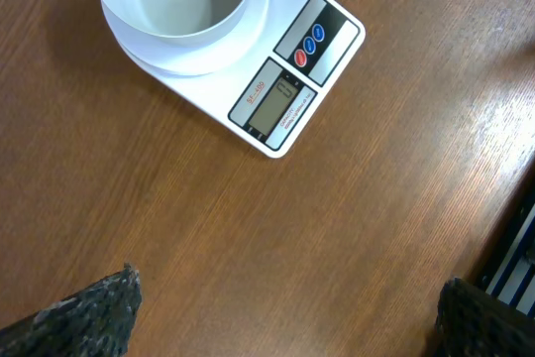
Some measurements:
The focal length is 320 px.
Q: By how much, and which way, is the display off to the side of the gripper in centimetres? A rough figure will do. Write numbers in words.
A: Left by one centimetre
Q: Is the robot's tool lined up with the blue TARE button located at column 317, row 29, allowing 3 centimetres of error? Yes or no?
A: No
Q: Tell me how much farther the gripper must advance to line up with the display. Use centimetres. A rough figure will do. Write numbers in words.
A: Twenty-three centimetres
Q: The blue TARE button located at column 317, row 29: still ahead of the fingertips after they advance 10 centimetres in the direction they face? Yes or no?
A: Yes
